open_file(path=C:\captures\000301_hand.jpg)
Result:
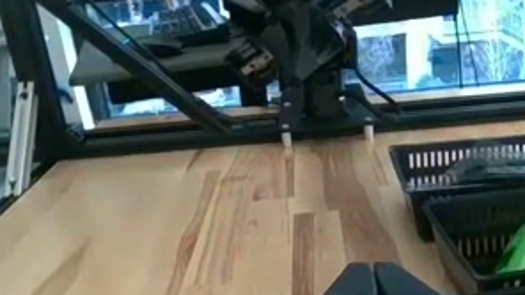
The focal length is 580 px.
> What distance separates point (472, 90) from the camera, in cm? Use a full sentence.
Point (472, 90) has a depth from the camera of 84.7 cm.
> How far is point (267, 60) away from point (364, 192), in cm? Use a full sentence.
Going straight from point (267, 60) to point (364, 192) covers 18.1 cm.
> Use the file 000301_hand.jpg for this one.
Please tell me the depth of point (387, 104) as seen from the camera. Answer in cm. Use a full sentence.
Seen from the camera, point (387, 104) lies at a depth of 79.4 cm.
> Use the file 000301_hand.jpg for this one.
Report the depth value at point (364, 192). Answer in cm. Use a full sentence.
The depth of point (364, 192) is 58.1 cm.
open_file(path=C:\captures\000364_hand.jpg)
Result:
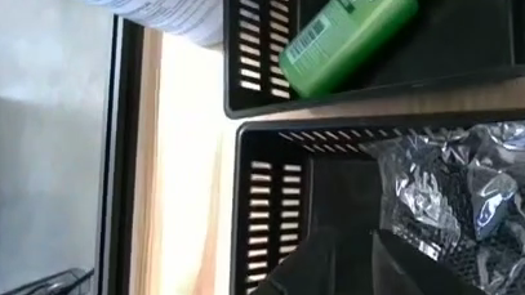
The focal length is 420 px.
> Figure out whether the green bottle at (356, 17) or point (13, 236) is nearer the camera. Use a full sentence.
Between point (13, 236) and the green bottle at (356, 17), the lens is nearest to the green bottle at (356, 17).
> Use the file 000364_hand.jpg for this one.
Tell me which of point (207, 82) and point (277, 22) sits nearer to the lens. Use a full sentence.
Between point (207, 82) and point (277, 22), the one closer to the camera is point (277, 22).
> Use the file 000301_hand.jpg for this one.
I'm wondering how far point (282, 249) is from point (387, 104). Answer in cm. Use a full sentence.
In the real scene, point (387, 104) and point (282, 249) are separated by 37.2 cm, point to point.
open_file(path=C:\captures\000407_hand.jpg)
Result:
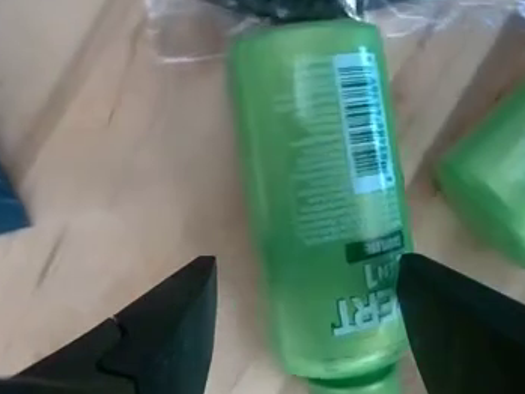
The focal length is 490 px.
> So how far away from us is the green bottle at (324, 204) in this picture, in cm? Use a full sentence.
The camera sees the green bottle at (324, 204) at a depth of 11.1 cm.
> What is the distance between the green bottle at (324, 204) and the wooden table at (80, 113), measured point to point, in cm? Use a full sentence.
The distance from the green bottle at (324, 204) to the wooden table at (80, 113) is 7.0 cm.
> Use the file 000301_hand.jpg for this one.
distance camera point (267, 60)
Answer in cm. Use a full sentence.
In camera coordinates, point (267, 60) has a depth of 63.7 cm.
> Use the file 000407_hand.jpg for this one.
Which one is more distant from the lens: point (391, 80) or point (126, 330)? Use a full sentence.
Between point (391, 80) and point (126, 330), the greater distance from the camera belongs to point (391, 80).
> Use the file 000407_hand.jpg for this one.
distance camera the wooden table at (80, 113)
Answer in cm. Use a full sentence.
From where the picture was taken, the wooden table at (80, 113) is about 13.1 cm away.
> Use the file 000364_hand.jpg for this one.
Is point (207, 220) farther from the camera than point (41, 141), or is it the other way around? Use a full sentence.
Looking at point (207, 220) and point (41, 141), the one further back is point (41, 141).
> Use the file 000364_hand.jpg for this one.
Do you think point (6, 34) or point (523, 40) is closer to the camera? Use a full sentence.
Comparing how far point (6, 34) and point (523, 40) are from the camera, the nearer is point (523, 40).
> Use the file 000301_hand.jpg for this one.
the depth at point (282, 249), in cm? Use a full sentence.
Along the camera's viewing axis, point (282, 249) is 49.1 cm out.
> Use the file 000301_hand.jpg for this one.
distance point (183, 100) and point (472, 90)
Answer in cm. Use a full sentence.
Point (183, 100) and point (472, 90) sit about 42.7 cm from each other.
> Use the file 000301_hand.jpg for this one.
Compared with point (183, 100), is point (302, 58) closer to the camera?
yes
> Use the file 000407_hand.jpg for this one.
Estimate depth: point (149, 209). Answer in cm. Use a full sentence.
Point (149, 209) lies at roughly 13.2 cm from the camera.
